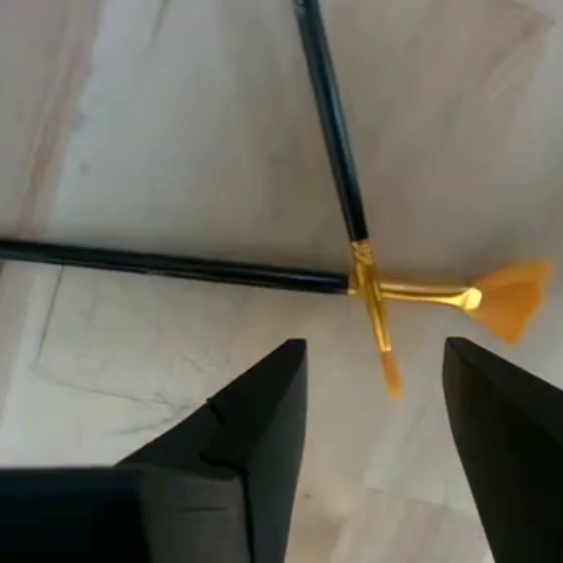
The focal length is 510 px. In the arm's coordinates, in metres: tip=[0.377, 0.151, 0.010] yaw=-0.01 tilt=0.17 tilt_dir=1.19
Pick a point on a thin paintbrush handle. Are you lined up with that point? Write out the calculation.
Thin paintbrush handle: at (357, 219)
Spot straight below the gripper: (376, 341)
Error right in the picture ≈ -0.005 m
Error up in the picture ≈ 0.030 m
Picture right, in the arm's axes = (cos(yaw), sin(yaw)) = (cos(-0.01), sin(-0.01)) = (1.000, -0.010)
Picture up, in the arm's axes = (-sin(yaw), cos(yaw)) = (0.010, 1.000)
Move = error right * picture right + error up * picture up = -0.005 * (1.000, -0.010) + 0.030 * (0.010, 1.000) = (-0.005, 0.030) m
New position = tip + move = (0.377, 0.151) + (-0.005, 0.030) = (0.372, 0.181) m
Length of the move = sqrt((-0.005)^2 + 0.030^2) = 0.030 m
Lined up (within 0.02 m)? 0.030 >= 0.02, so no
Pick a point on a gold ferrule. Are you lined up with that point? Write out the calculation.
Gold ferrule: at (366, 276)
Spot straight below the gripper: (376, 341)
Error right in the picture ≈ -0.003 m
Error up in the picture ≈ 0.017 m
Picture right, in the arm's axes = (cos(yaw), sin(yaw)) = (cos(-0.01), sin(-0.01)) = (1.000, -0.010)
Picture up, in the arm's axes = (-sin(yaw), cos(yaw)) = (0.010, 1.000)
Move = error right * picture right + error up * picture up = -0.003 * (1.000, -0.010) + 0.017 * (0.010, 1.000) = (-0.003, 0.017) m
New position = tip + move = (0.377, 0.151) + (-0.003, 0.017) = (0.374, 0.168) m
Length of the move = sqrt((-0.003)^2 + 0.017^2) = 0.017 m
Lined up (within 0.02 m)? 0.017 < 0.02, so yes
